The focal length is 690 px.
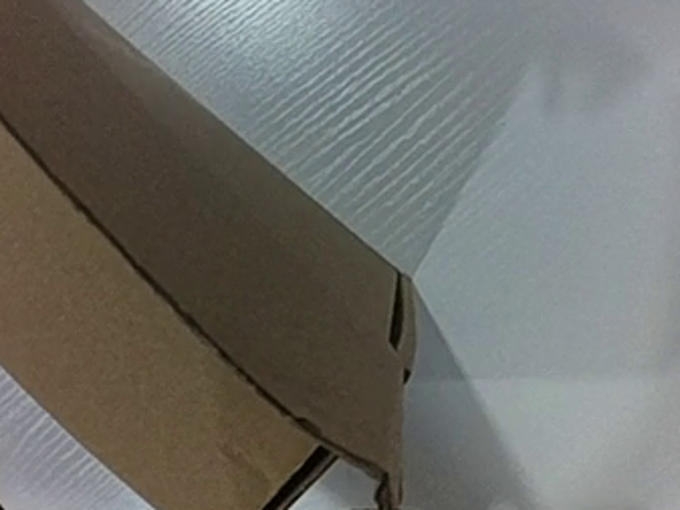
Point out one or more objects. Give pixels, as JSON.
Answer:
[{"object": "box", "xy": [61, 208]}]

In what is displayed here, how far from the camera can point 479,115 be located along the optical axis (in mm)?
302

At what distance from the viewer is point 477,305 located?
0.306 metres

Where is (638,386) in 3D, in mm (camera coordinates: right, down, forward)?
(139, 64, 301)

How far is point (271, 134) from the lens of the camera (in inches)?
12.26

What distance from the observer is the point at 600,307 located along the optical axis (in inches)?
11.85

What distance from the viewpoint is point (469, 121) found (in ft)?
0.991

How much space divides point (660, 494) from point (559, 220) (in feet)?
0.485

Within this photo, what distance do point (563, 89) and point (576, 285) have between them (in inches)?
3.54

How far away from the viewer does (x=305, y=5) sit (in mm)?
306

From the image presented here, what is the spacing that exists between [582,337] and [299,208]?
0.141m

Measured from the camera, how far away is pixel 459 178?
0.304 meters

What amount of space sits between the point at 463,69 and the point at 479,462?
18.3cm

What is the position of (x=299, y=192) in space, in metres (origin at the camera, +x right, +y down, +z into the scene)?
(-0.018, -0.028, 0.308)

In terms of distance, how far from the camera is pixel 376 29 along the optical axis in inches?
11.96
